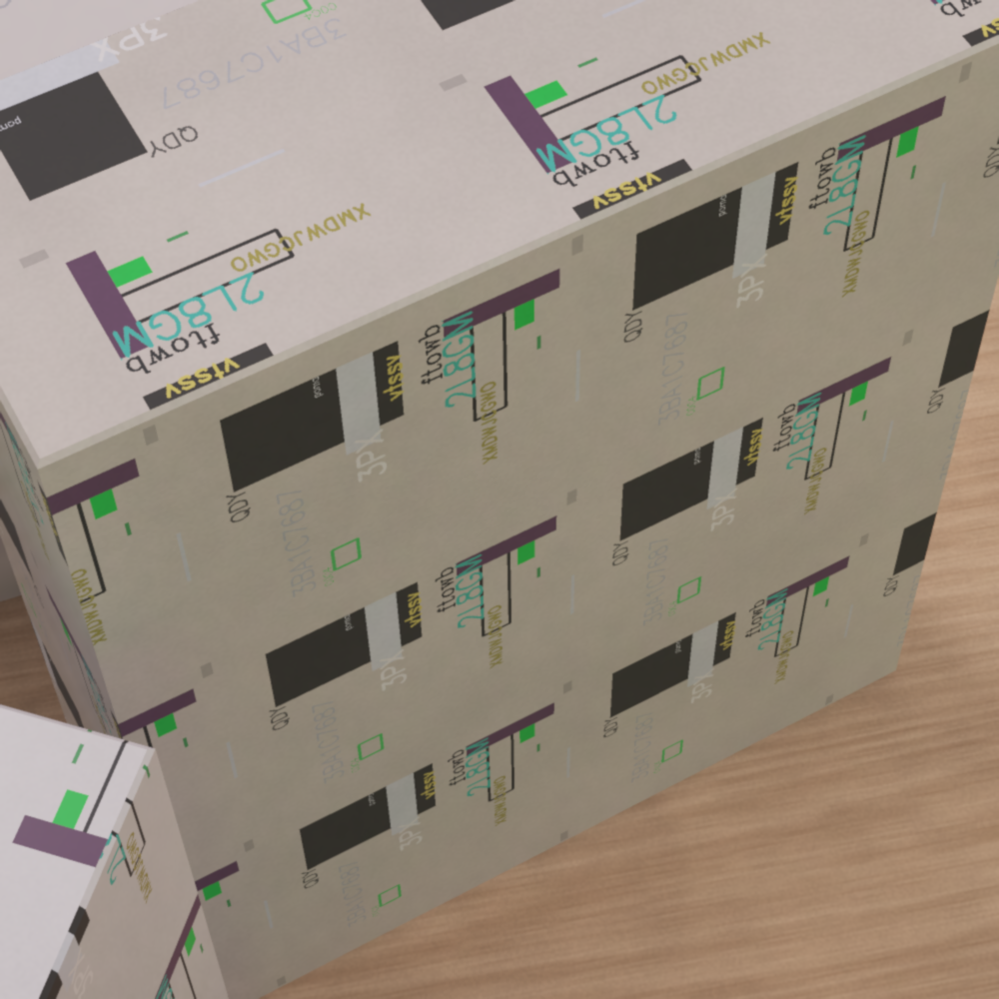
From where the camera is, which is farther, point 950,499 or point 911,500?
point 950,499

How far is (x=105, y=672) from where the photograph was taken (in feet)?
1.163

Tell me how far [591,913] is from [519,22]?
0.206m

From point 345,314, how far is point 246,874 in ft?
0.477

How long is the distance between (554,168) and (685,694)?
161 mm

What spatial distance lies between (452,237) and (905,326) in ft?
0.332

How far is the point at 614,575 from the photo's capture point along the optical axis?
1.356ft

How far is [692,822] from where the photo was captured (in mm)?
497

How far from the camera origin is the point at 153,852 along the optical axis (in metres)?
0.350

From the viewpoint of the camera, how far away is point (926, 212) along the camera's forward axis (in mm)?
372

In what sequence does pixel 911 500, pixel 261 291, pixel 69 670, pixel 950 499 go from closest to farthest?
pixel 261 291 → pixel 69 670 → pixel 911 500 → pixel 950 499

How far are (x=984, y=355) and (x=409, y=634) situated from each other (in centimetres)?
21.6

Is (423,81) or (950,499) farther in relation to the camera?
(950,499)

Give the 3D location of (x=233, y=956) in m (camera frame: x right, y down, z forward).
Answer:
(-0.050, 0.086, 0.455)

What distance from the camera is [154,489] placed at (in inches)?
12.78

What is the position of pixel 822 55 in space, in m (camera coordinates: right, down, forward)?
(0.046, -0.063, 0.343)

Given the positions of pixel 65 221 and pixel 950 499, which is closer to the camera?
pixel 65 221

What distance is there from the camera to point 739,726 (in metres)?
0.494

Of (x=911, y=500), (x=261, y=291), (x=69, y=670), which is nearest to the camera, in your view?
(x=261, y=291)

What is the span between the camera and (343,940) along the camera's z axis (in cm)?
47.6

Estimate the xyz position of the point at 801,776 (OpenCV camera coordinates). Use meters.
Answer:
(0.062, 0.057, 0.502)

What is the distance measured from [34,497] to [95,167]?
4.6 cm

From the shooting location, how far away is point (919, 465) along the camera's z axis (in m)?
0.441
